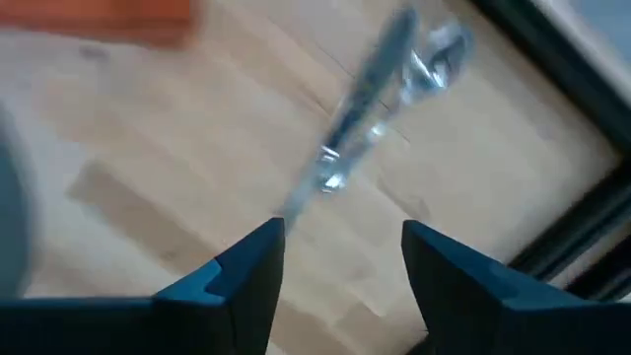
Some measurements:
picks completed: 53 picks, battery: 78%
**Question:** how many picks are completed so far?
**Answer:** 53 picks have been completed.

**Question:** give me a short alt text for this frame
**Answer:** Blurry wrist-camera view of shiny metal cutlery lying on a light wooden surface.

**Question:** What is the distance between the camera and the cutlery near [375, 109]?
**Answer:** Roughly 9.6 inches.

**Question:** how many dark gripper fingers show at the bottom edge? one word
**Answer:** Two

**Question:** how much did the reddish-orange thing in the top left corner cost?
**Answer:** I can't tell what it cost from a photo.

